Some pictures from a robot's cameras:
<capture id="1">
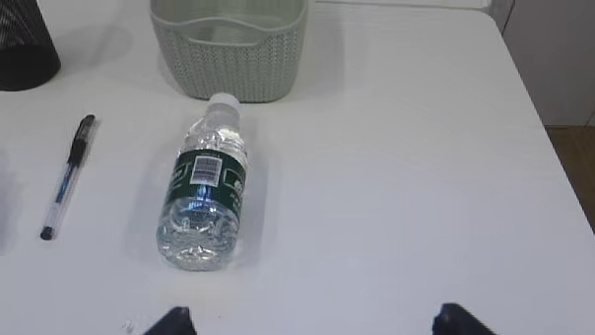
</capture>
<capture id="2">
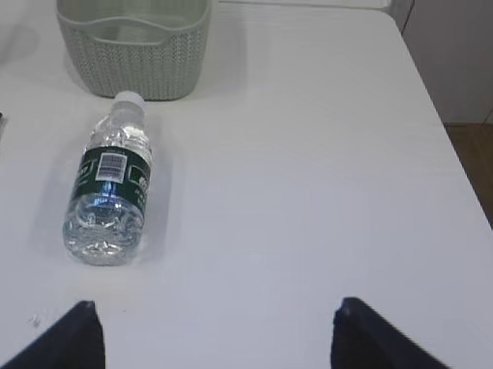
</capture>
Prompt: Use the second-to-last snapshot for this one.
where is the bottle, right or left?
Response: left

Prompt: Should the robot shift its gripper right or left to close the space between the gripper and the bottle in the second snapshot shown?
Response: left

